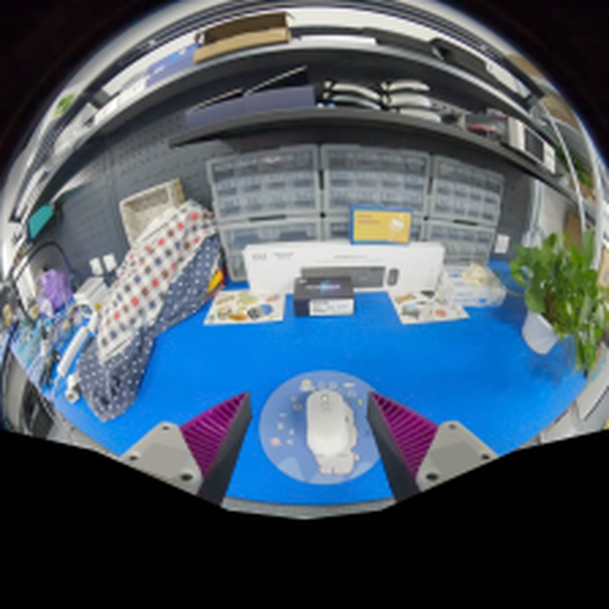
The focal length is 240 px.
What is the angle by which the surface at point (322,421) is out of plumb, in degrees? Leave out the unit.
79

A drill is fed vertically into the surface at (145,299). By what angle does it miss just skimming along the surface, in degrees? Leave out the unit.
6

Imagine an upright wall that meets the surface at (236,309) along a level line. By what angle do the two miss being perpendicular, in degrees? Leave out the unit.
1

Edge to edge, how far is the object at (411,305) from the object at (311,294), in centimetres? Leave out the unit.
11.2

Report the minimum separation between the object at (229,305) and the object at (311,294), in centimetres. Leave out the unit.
3.2

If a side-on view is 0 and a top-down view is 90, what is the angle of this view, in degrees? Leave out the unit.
38

